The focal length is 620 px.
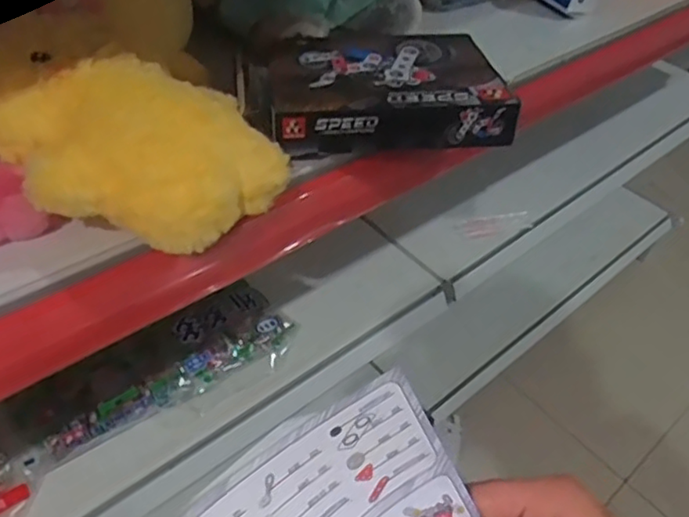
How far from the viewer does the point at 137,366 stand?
2.232 ft

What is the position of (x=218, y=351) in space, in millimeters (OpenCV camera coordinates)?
(-143, 106, 706)

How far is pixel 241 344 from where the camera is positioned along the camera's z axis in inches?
28.32

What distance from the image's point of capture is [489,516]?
0.265 m

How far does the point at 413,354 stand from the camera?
137.5 centimetres

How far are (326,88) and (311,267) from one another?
583mm

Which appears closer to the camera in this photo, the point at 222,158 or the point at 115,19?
the point at 222,158

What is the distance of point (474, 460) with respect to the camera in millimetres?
1183

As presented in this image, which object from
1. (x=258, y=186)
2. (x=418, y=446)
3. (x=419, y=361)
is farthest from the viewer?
(x=419, y=361)

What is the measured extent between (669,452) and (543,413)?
373mm

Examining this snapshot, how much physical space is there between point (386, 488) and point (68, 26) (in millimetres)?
367

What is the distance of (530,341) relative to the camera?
1348 millimetres

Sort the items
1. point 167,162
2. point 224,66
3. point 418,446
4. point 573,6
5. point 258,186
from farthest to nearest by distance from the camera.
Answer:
point 573,6 > point 224,66 > point 258,186 > point 167,162 > point 418,446

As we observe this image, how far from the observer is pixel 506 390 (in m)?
1.263

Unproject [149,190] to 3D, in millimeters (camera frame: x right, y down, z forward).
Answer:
(-116, -40, 368)

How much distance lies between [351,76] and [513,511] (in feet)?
1.226

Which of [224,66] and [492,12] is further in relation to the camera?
[492,12]

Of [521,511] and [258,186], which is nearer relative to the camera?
[521,511]

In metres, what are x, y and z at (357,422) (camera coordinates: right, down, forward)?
(0.005, 0.067, 0.252)

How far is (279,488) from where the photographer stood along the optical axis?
239 millimetres

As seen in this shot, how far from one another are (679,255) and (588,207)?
503mm

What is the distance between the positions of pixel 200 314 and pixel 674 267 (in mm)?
1406

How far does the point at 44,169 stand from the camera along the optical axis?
14.43 inches
